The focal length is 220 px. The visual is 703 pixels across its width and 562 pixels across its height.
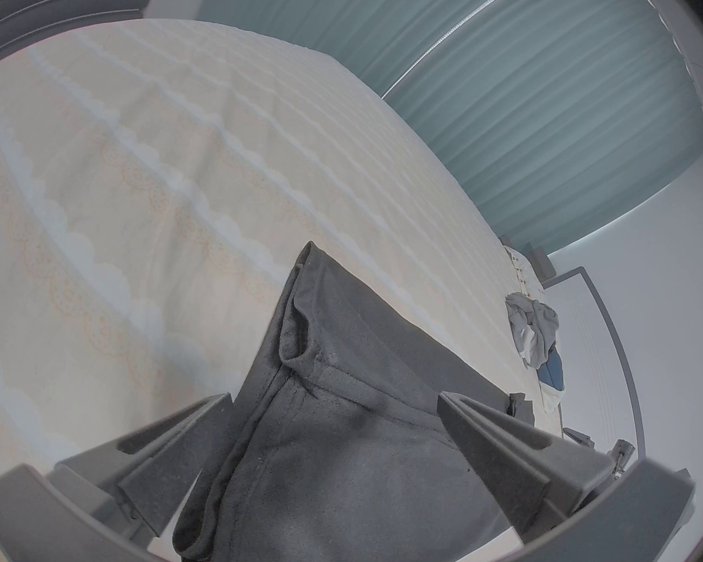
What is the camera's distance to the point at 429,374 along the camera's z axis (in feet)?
0.649

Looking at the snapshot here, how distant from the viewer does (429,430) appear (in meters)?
0.167

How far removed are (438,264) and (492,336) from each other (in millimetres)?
204

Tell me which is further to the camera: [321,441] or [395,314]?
[395,314]

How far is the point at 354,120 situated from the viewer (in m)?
0.404

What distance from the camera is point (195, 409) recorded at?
0.210 ft

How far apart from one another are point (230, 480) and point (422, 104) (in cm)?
165.9

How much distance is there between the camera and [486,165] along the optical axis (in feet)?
4.190

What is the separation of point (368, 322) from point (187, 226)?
14.2cm

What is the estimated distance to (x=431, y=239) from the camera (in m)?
0.359

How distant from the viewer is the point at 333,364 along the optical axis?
123mm

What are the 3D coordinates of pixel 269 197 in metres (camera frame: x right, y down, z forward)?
(-0.065, -0.067, 0.166)

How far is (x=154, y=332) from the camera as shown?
0.258 feet

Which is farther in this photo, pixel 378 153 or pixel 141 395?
pixel 378 153

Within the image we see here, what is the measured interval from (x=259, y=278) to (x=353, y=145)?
0.299 meters

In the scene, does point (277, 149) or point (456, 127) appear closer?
point (277, 149)

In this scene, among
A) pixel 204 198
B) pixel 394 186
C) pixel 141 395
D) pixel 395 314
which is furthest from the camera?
pixel 394 186

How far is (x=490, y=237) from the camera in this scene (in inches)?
40.28

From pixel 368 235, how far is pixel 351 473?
0.683 feet

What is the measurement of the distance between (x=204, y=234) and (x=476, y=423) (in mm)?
162

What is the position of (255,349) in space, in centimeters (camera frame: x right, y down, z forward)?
(-5.1, 3.7, 11.1)

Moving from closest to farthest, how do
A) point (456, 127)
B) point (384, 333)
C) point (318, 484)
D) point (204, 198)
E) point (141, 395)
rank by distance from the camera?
point (141, 395)
point (318, 484)
point (204, 198)
point (384, 333)
point (456, 127)

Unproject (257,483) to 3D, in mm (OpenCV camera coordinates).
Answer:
(-40, 89, 71)
